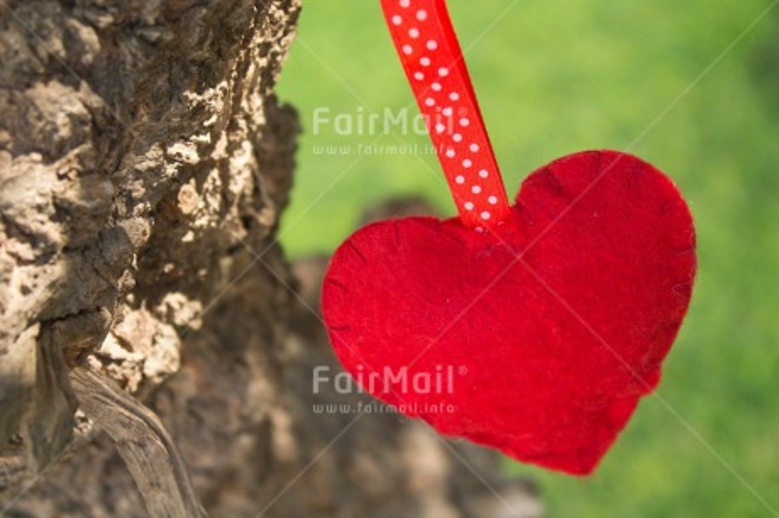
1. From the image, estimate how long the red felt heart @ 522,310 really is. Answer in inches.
3.2 in.
